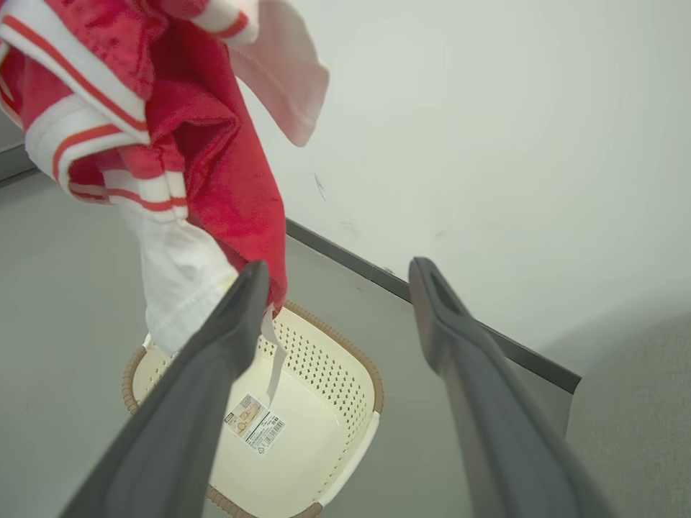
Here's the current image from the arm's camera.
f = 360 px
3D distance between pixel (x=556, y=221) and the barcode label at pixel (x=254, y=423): 514mm
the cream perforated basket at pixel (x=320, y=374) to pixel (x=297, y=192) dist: 383mm
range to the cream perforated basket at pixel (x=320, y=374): 536mm
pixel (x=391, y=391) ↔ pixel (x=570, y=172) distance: 410mm
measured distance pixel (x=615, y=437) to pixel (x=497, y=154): 348mm
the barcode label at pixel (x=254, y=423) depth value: 525mm
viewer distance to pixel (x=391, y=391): 595mm
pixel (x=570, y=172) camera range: 448mm
